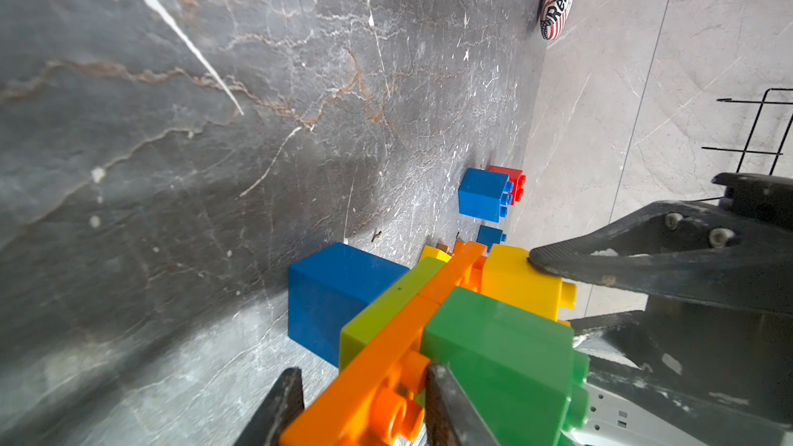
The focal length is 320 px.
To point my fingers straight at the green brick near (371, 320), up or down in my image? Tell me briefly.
Looks like up.
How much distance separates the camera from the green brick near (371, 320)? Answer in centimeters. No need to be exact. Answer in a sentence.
It's roughly 10 centimetres from the lens.
